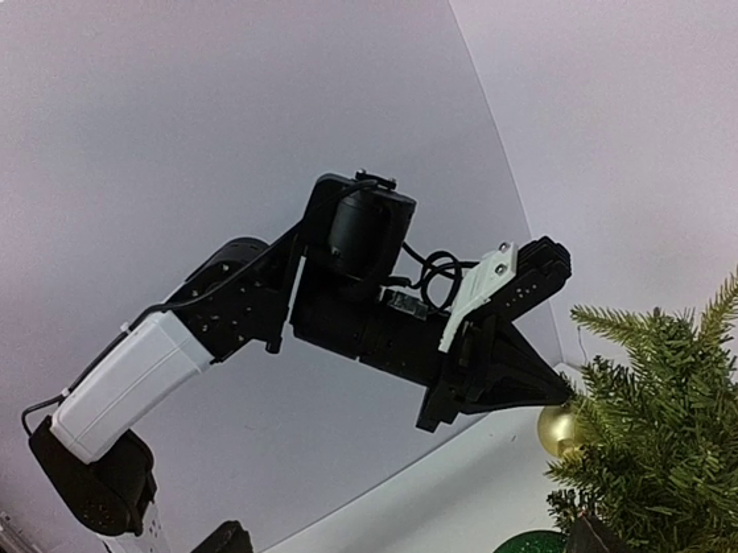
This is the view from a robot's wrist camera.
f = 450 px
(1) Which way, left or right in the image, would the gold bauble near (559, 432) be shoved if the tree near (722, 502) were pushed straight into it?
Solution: left
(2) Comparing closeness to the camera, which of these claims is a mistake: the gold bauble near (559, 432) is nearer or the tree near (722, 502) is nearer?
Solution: the gold bauble is nearer
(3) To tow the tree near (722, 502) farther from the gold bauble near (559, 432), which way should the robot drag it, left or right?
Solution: right
